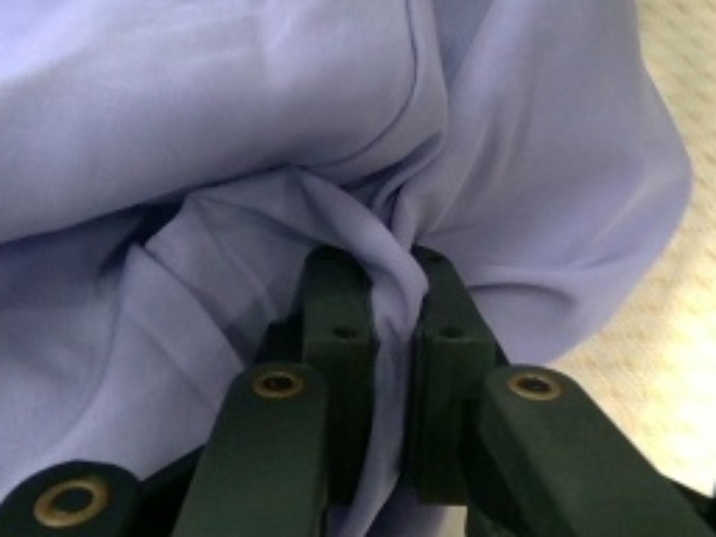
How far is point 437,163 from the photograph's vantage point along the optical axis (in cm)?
10.4

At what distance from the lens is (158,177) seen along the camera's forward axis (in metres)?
0.10

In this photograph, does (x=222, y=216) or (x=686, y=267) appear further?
(x=686, y=267)

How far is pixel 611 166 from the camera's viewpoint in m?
0.12

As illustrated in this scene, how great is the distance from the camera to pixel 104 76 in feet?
0.31

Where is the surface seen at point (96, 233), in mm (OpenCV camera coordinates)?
(-51, -7, 117)

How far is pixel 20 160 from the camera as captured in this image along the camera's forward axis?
92 mm

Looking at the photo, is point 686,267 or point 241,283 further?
point 686,267

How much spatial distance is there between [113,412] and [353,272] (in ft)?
0.15

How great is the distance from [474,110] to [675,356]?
75mm

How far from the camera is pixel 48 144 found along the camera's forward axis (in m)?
0.09

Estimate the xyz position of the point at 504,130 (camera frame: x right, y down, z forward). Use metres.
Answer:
(0.025, -0.024, 0.107)

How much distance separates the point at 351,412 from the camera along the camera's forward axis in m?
0.08

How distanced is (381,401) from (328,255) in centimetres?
2.9

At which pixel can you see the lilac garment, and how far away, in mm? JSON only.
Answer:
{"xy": [88, 138], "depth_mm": 93}

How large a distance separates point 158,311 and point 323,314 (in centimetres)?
3.4

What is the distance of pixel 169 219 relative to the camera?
0.12m

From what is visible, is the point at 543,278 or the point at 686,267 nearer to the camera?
the point at 543,278
